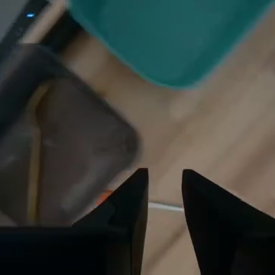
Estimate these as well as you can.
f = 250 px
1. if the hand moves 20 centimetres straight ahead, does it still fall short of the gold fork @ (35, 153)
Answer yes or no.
no
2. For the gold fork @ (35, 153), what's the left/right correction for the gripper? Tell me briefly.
13.7 centimetres left, approximately.
